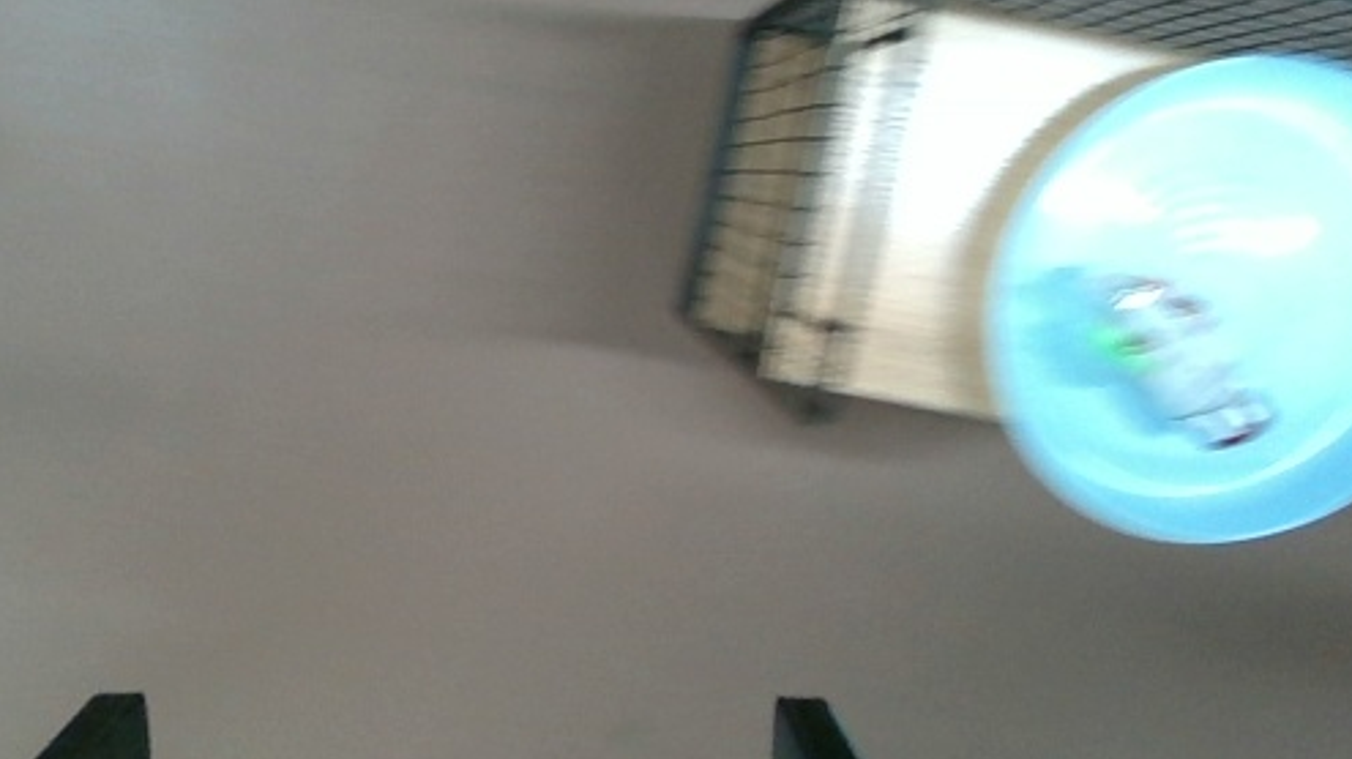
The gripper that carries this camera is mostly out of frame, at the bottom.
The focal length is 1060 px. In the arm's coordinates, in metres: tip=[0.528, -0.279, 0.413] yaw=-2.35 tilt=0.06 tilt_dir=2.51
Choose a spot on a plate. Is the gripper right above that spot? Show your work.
Plate: at (1285, 208)
Spot straight below the gripper: (502, 358)
Error right in the image ≈ 0.307 m
Error up in the image ≈ 0.078 m
Image right, in the arm's axes = (cos(yaw), sin(yaw)) = (cos(-2.35), sin(-2.35)) = (-0.703, -0.711)
Image up, in the arm's axes = (-sin(yaw), cos(yaw)) = (0.711, -0.703)
Move = error right × image right + error up × image up = 0.307 × (-0.703, -0.711) + 0.078 × (0.711, -0.703) = (-0.160, -0.273) m
Goal = tip + move = (0.528, -0.279) + (-0.160, -0.273) = (0.368, -0.552) m
Distance to move = √((-0.160)² + (-0.273)²) = 0.316 m
Lined up (within 0.02 m)? 0.316 ≥ 0.02, so no
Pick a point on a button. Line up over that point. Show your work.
Button: at (1173, 364)
Spot straight below the gripper: (502, 358)
Error right in the image ≈ 0.248 m
Error up in the image ≈ 0.023 m
Image right, in the arm's axes = (cos(yaw), sin(yaw)) = (cos(-2.35), sin(-2.35)) = (-0.703, -0.711)
Image up, in the arm's axes = (-sin(yaw), cos(yaw)) = (0.711, -0.703)
Move = error right × image right + error up × image up = 0.248 × (-0.703, -0.711) + 0.023 × (0.711, -0.703) = (-0.158, -0.192) m
Goal = tip + move = (0.528, -0.279) + (-0.158, -0.192) = (0.370, -0.471) m
Distance to move = √((-0.158)² + (-0.192)²) = 0.249 m
Lined up to begin with (within 0.02 m)? 0.249 ≥ 0.02, so no
